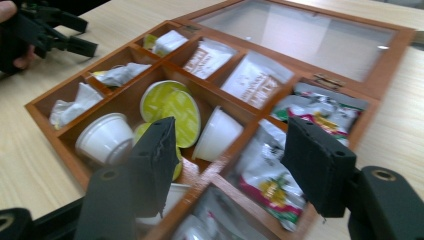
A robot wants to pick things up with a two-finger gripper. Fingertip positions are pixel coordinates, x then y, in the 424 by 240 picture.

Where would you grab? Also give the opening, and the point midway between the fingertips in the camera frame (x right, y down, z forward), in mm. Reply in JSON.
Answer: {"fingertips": [[258, 72], [271, 54]], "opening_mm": 32, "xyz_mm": [52, -55, 212]}

